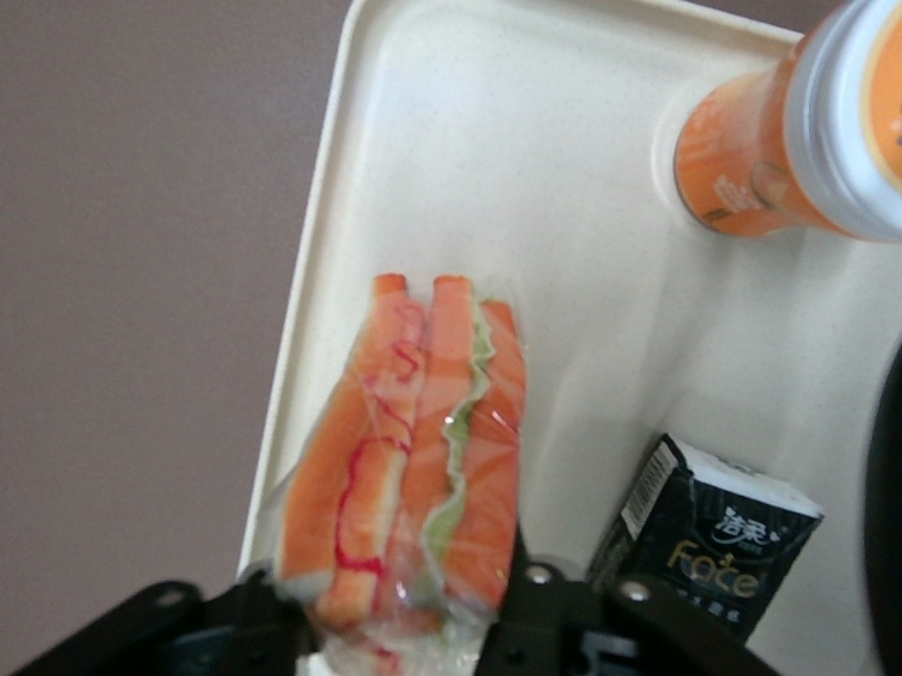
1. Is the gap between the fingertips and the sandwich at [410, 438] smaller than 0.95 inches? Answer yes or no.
no
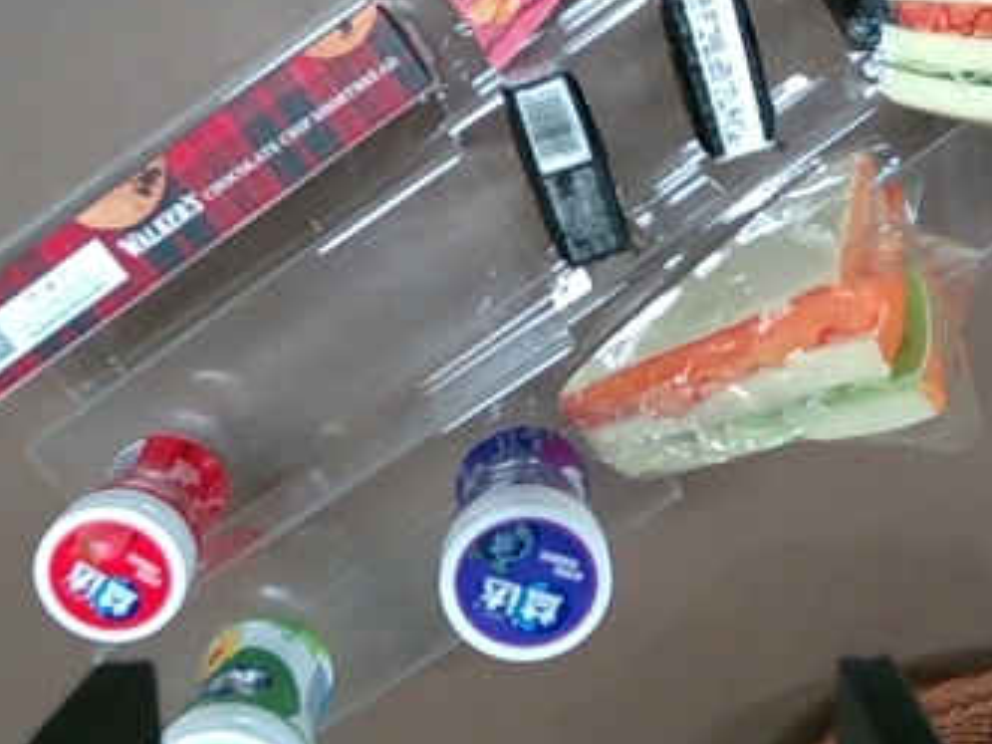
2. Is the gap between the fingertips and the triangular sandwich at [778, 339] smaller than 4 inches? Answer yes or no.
no
